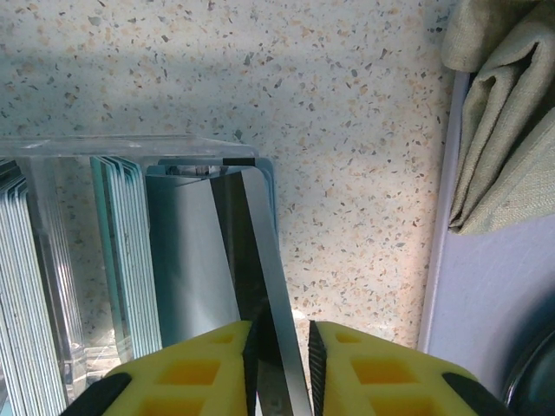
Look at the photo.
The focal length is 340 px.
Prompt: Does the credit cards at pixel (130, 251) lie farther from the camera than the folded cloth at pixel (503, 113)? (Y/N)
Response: N.

